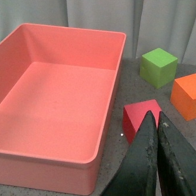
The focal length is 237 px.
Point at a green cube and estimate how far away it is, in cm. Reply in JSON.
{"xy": [159, 67], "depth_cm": 51.9}
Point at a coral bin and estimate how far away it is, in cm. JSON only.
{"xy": [83, 109], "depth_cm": 47.7}
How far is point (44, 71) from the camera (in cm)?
57.5
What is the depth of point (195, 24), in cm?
56.6
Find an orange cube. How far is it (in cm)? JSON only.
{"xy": [194, 95], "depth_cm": 44.0}
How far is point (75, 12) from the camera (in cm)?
59.8
